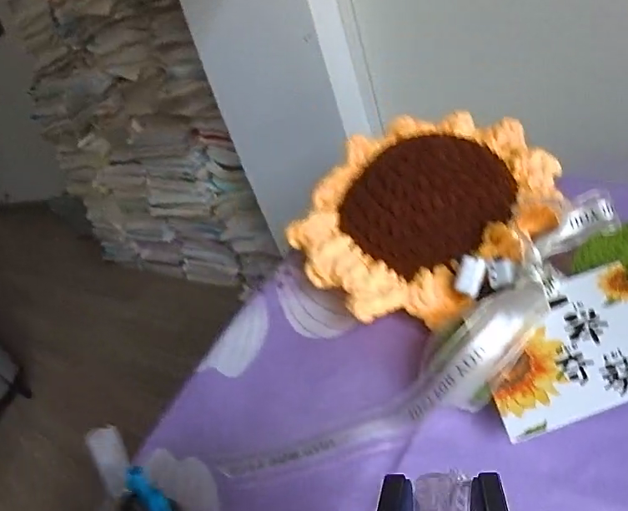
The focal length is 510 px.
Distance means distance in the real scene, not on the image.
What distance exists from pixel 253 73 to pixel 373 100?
182 millimetres

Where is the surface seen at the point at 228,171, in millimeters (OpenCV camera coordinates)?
(-186, -180, 1079)

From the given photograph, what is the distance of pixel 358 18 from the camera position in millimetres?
656

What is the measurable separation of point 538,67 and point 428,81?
0.154 meters

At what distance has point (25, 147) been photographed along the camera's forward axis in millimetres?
2279

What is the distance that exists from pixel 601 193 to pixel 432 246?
0.119 metres

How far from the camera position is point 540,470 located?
0.234 metres

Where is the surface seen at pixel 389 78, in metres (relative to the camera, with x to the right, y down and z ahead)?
(0.095, -0.252, 0.694)

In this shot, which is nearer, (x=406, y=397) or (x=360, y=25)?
(x=406, y=397)

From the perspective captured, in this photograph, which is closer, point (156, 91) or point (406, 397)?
point (406, 397)

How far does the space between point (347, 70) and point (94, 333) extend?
1130mm

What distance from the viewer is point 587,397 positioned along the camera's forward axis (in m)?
0.231

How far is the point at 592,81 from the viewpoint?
1.736 ft

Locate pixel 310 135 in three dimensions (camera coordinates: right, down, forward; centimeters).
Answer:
(-1.0, -17.8, 75.8)

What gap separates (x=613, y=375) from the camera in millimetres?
232

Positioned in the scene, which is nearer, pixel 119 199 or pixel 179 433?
pixel 179 433

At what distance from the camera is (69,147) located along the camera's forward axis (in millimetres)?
1386

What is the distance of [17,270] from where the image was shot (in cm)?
209.2

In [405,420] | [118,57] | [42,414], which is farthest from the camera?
[42,414]

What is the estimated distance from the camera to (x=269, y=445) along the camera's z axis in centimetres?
30.8

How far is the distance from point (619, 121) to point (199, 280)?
1.152m

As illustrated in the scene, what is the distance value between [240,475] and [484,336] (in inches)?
6.73

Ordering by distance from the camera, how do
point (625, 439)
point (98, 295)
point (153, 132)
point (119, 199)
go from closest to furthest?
point (625, 439), point (153, 132), point (119, 199), point (98, 295)
